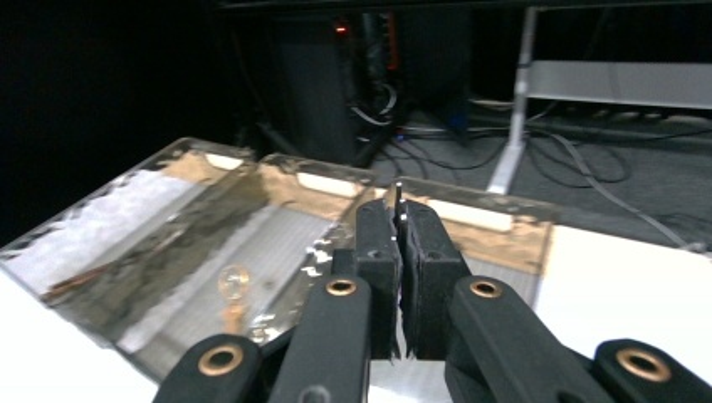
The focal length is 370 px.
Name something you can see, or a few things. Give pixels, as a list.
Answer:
- fork [398, 192]

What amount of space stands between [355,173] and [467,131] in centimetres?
121.3

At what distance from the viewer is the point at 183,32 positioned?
45.56 inches

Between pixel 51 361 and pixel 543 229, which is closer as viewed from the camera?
pixel 543 229

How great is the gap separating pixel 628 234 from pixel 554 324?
113.4 cm

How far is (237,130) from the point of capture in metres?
1.474

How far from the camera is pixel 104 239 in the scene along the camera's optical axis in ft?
1.569

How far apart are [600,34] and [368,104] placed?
96.5cm

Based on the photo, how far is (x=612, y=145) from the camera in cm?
152.2

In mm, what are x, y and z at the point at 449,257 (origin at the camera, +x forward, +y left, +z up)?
(77, -20, -11)

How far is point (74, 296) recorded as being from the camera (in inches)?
12.69

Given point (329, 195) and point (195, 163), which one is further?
point (195, 163)

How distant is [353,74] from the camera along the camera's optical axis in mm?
1623

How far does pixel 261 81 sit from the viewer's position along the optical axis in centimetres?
143.0

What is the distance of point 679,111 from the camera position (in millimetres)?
1562

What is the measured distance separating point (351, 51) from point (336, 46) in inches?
14.33

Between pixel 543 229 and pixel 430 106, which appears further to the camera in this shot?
pixel 430 106

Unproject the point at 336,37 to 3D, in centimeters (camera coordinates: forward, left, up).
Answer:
(125.3, 6.3, 57.1)
